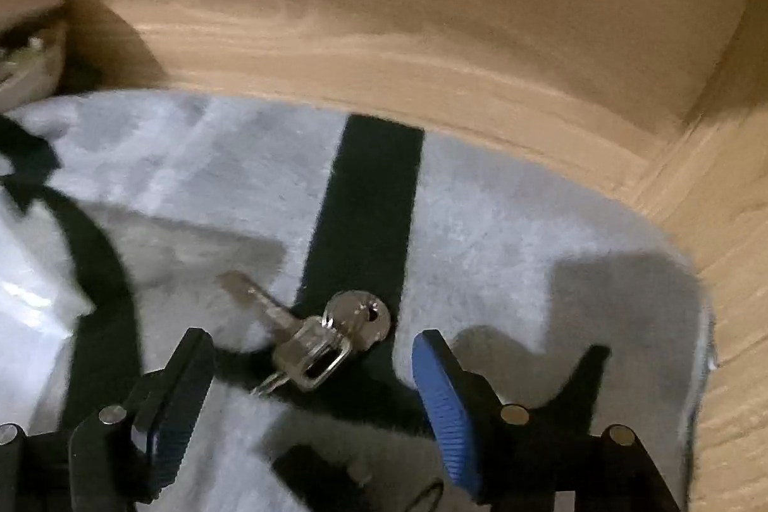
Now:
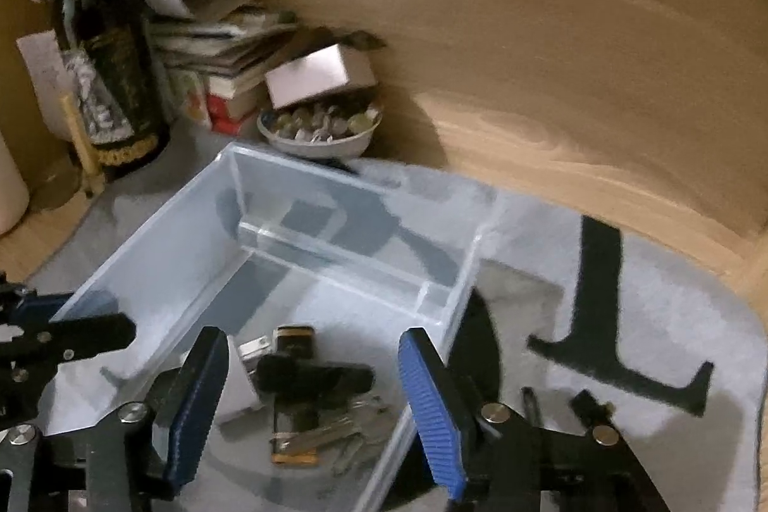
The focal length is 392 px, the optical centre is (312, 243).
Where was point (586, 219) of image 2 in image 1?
[356, 120]
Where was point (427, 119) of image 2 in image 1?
[127, 25]
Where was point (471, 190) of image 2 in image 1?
[166, 108]
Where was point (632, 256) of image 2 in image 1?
[441, 175]
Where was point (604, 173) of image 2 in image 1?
[391, 46]
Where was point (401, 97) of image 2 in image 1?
[92, 8]
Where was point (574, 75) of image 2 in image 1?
out of view
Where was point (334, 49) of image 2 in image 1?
out of view
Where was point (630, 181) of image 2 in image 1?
[439, 55]
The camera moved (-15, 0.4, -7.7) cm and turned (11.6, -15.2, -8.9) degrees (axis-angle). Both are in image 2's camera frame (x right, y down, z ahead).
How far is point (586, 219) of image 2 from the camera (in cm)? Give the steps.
In image 1: (356, 120)
Lens distortion: too large to triangulate
Depth by eye ≈ 27.2 cm
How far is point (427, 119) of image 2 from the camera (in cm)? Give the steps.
In image 1: (127, 25)
Lens distortion: too large to triangulate
Depth by eye ≈ 34.4 cm
